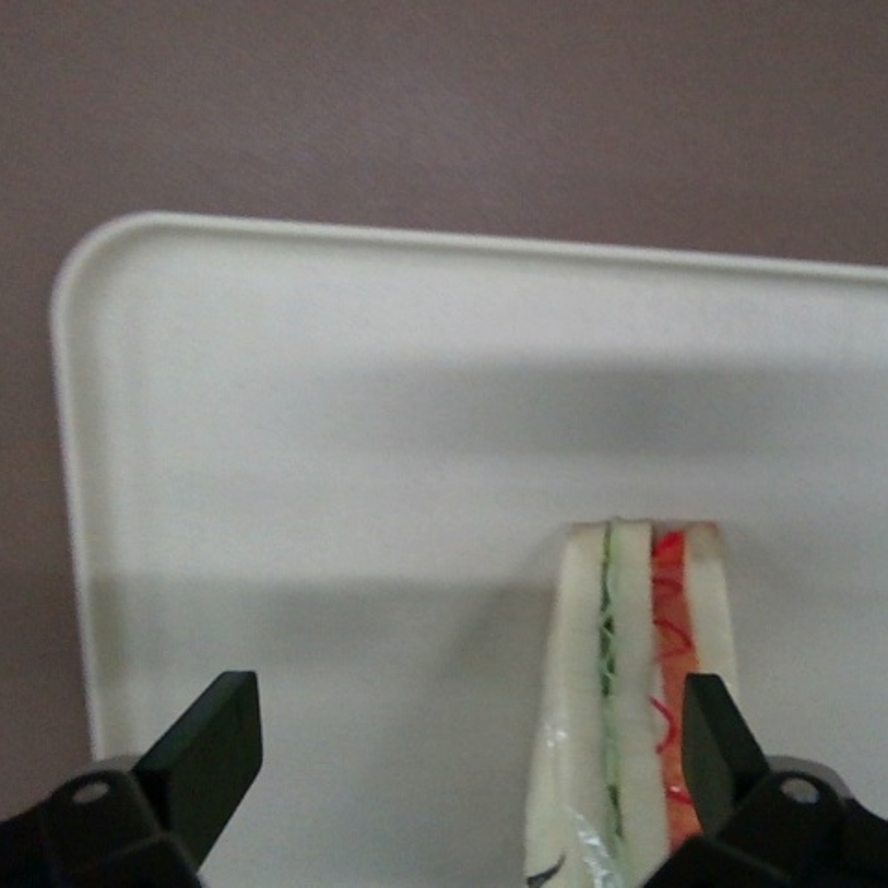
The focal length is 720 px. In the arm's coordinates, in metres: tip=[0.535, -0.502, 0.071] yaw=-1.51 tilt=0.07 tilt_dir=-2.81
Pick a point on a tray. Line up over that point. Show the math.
Tray: pixel (337, 435)
Going straight down, the gripper lands at: (487, 563)
Gap right in the image ≈ -0.045 m
Gap up in the image ≈ 0.044 m
Image right, in the arm's axes = (cos(yaw), sin(yaw)) = (cos(-1.51), sin(-1.51)) = (0.061, -0.998)
Image up, in the arm's axes = (-sin(yaw), cos(yaw)) = (0.998, 0.061)
Move = gap right × image right + gap up × image up = -0.045 × (0.061, -0.998) + 0.044 × (0.998, 0.061) = (0.041, 0.048) m
Target = tip + move = (0.535, -0.502) + (0.041, 0.048) = (0.576, -0.454) m
Distance to move = √(0.041² + 0.048²) = 0.063 m
Lined up before the move (within 0.02 m)? 0.063 ≥ 0.02, so no
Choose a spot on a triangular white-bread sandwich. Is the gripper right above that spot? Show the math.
Triangular white-bread sandwich: pixel (642, 615)
Going straight down, the gripper lands at: (487, 563)
Gap right in the image ≈ 0.048 m
Gap up in the image ≈ -0.009 m
Image right, in the arm's axes = (cos(yaw), sin(yaw)) = (cos(-1.51), sin(-1.51)) = (0.061, -0.998)
Image up, in the arm's axes = (-sin(yaw), cos(yaw)) = (0.998, 0.061)
Move = gap right × image right + gap up × image up = 0.048 × (0.061, -0.998) + (-0.009) × (0.998, 0.061) = (-0.006, -0.048) m
Target = tip + move = (0.535, -0.502) + (-0.006, -0.048) = (0.529, -0.550) m
Distance to move = √((-0.006)² + (-0.048)²) = 0.048 m
Lined up (within 0.02 m)? 0.048 ≥ 0.02, so no
